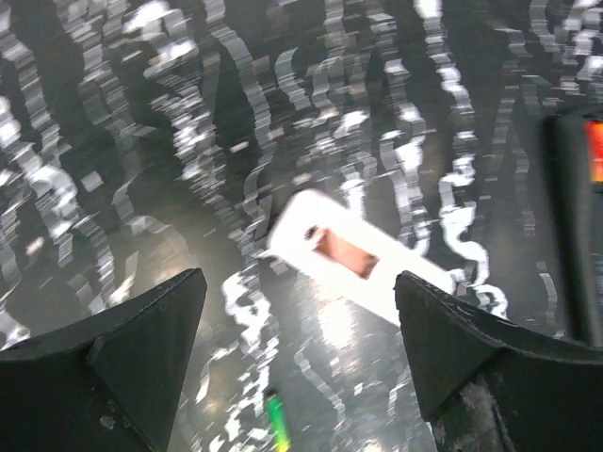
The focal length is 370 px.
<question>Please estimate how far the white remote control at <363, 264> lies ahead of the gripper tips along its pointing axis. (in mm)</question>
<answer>64 mm</answer>
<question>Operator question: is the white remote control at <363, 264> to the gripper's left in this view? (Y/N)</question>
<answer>N</answer>
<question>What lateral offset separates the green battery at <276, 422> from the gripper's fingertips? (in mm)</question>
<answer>left by 18 mm</answer>
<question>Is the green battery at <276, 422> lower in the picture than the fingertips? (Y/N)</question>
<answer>Y</answer>
